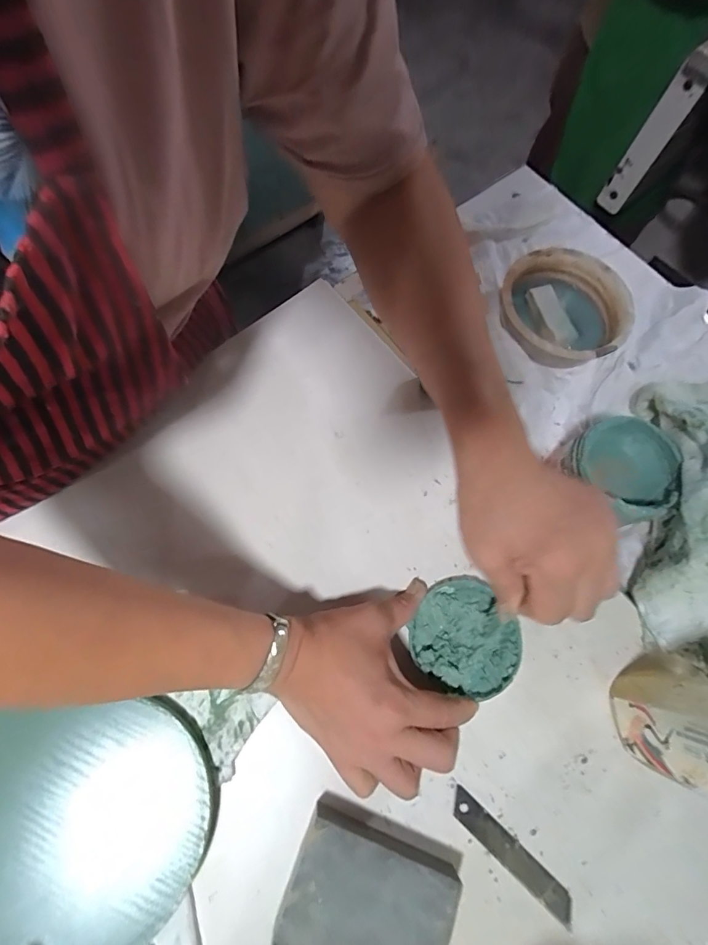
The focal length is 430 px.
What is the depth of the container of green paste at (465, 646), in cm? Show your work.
Edge pixels: (473, 576), (473, 701)
True size ≈ 9.4 cm
Size in pixels = 701 - 576 = 125 px
Depth = focal length × true size / size in pixels = 430 × 9.4 / 125 = 32.3 cm
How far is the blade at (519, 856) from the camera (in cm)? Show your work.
Edge pixels: (454, 797), (572, 916)
True size ≈ 11.2 cm
Size in pixels = √((572 - 454)² + (916 - 797)²) = 168 px
Depth = focal length × true size / size in pixels = 430 × 11.2 / 168 = 28.7 cm
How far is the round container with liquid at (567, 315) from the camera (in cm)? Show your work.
Edge pixels: (499, 309), (634, 310)
True size ≈ 13.8 cm
Size in pixels = √((634 - 499)² + (310 - 309)²) = 135 px
Depth = focal length × true size / size in pixels = 430 × 13.8 / 135 = 44.0 cm
